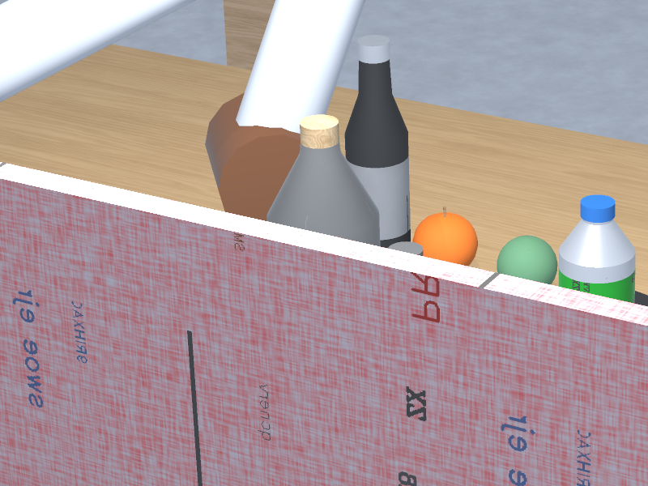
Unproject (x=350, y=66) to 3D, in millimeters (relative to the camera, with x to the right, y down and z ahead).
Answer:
(53, -355, 4744)

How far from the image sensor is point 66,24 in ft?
6.54

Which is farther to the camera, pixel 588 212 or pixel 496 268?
pixel 496 268

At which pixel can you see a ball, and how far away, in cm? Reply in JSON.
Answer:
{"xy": [528, 259], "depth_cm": 219.0}

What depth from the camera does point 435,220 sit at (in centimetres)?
225.0

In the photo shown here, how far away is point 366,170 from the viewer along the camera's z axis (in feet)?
7.29

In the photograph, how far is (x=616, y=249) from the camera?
6.682 ft

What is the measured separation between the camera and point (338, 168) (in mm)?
1818

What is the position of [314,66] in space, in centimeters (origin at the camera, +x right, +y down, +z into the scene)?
(-0.8, -15.1, 203.6)

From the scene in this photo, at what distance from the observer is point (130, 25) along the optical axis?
2007mm

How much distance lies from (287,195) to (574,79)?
2867 mm

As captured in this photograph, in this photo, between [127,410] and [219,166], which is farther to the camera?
[219,166]

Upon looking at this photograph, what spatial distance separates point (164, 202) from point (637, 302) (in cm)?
88.9

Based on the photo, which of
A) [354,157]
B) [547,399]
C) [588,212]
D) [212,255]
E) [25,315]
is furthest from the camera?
[354,157]

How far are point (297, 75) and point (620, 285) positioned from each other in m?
0.33

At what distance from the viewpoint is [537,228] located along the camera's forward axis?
2.36 metres

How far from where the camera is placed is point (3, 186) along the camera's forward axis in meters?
1.43

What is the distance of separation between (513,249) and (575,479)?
91.8cm
